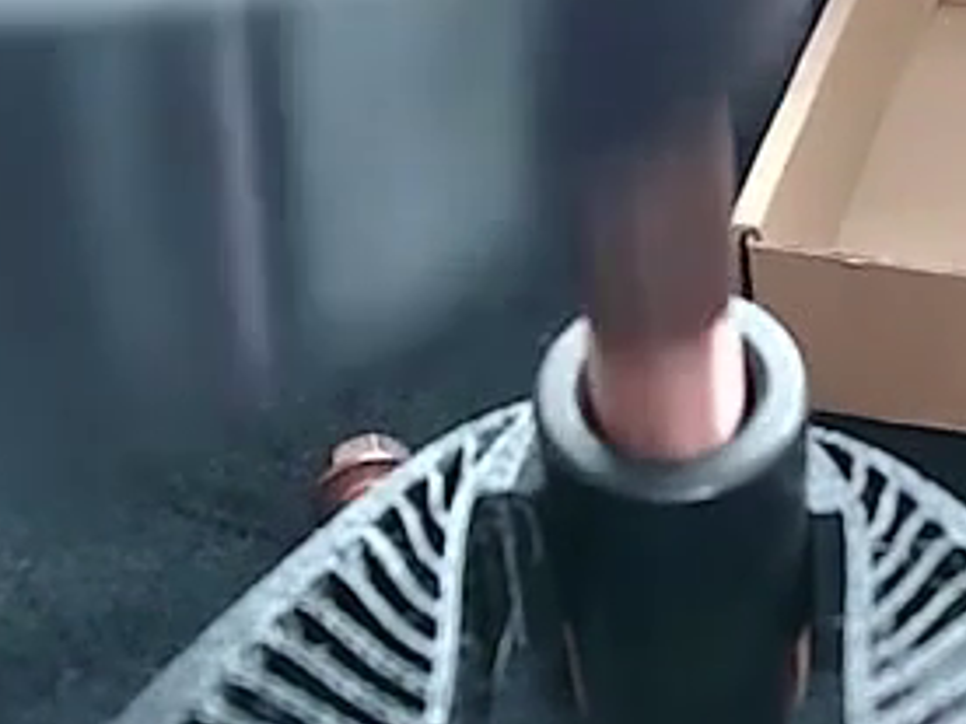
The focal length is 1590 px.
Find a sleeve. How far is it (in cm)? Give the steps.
Pixel: (666, 589)
Endpoints: (543, 555), (812, 539)
Size in pixels = √((812 - 543)² + (555 - 539)²) = 269 px
True size ≈ 2.0 cm
Depth = focal length × true size / size in pixels = 1590 × 2.0 / 269 = 11.8 cm
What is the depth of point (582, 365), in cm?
11.4
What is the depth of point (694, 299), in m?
0.101
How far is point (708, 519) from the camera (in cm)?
10.9
